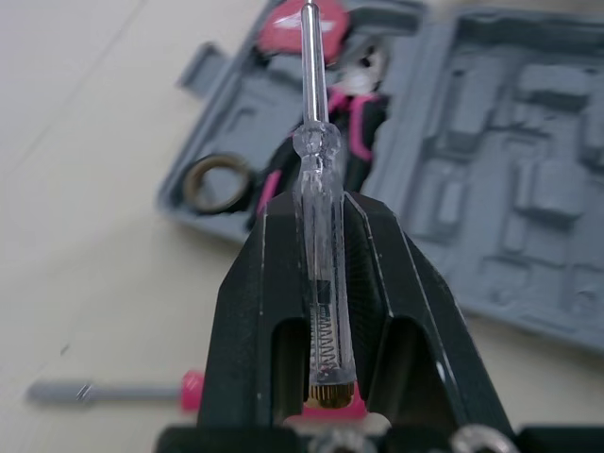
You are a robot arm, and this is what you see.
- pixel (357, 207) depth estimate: 8.5 cm
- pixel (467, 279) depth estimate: 17.6 cm
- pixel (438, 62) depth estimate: 23.5 cm
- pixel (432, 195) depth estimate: 19.8 cm
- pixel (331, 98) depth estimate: 22.4 cm
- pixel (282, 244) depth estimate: 7.0 cm
